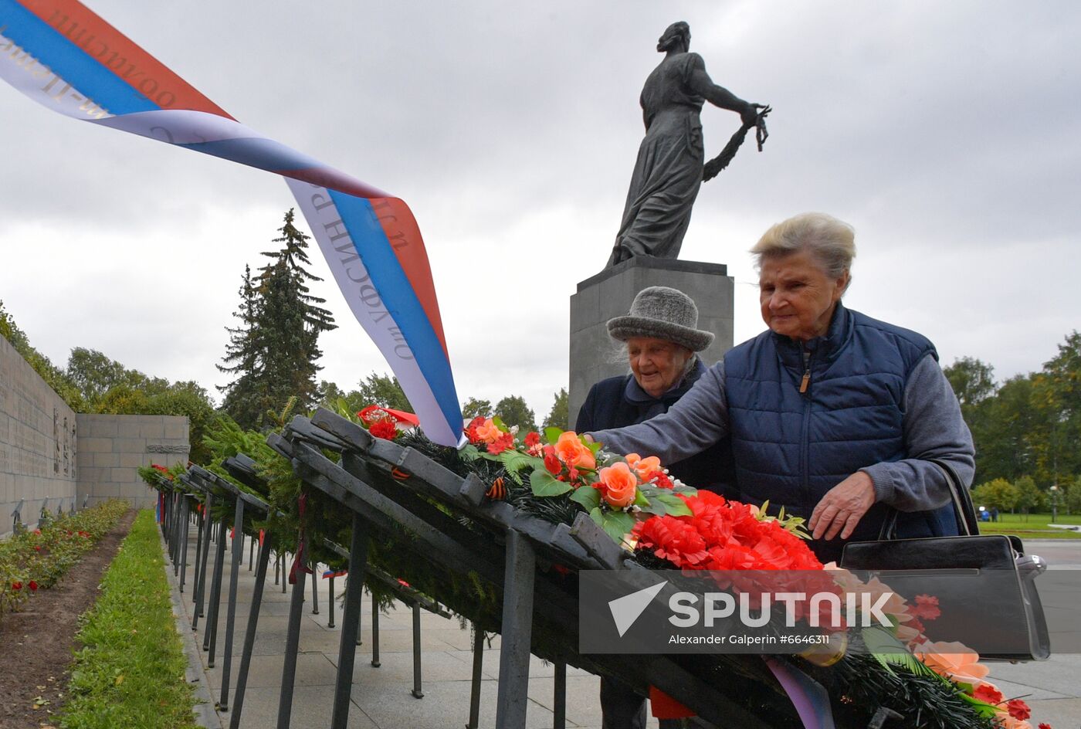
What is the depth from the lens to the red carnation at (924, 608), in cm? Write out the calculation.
Edges: (908, 610), (941, 610)
Physical size across the view ≈ 6.3 cm
Size in the image = 941 − 908 = 33 px
Focal length ≈ 860 px
Distance from the camera = focal length × physical size ÷ size in the image = 860 × 6.3 ÷ 33 = 164.2 cm
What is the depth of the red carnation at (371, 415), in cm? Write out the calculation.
Edges: (357, 417), (387, 411)
Physical size across the view ≈ 6.5 cm
Size in the image = √((387 − 357)² + (417 − 411)²) = 31 px
Distance from the camera = focal length × physical size ÷ size in the image = 860 × 6.5 ÷ 31 = 180.3 cm
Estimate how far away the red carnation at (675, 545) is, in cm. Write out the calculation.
Edges: (638, 522), (707, 556)
Physical size across the view ≈ 12.1 cm
Size in the image = √((707 − 638)² + (556 − 522)²) = 77 px
Distance from the camera = focal length × physical size ÷ size in the image = 860 × 12.1 ÷ 77 = 135.1 cm
